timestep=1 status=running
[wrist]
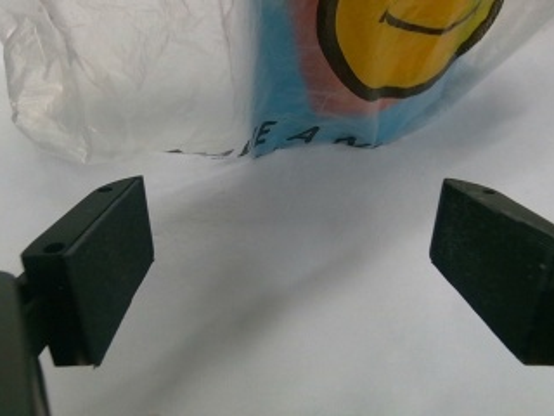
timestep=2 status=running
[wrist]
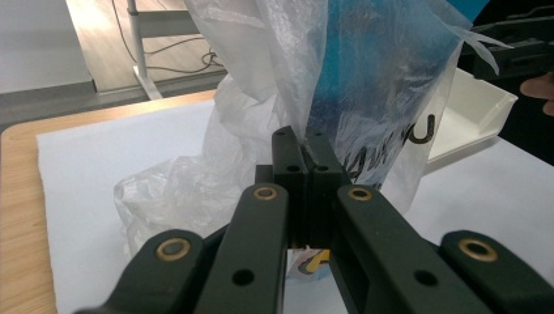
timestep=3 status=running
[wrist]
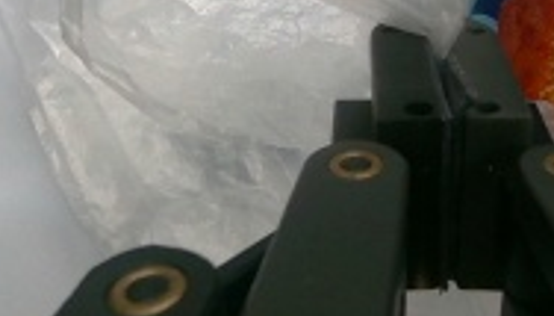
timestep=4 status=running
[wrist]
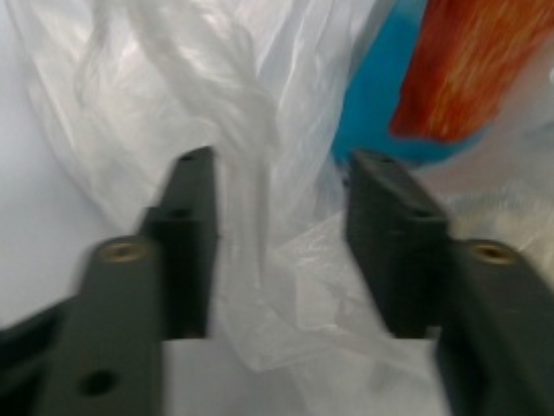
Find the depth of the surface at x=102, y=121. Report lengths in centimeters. 16.5 cm
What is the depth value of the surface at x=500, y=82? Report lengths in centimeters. 16.5 cm
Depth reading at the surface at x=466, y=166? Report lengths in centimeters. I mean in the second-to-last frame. 8.4 cm
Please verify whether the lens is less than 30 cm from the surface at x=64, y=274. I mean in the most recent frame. Yes
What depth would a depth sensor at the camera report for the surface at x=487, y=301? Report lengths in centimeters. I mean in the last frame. 6.3 cm
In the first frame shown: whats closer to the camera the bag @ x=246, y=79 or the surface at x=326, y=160 The bag @ x=246, y=79
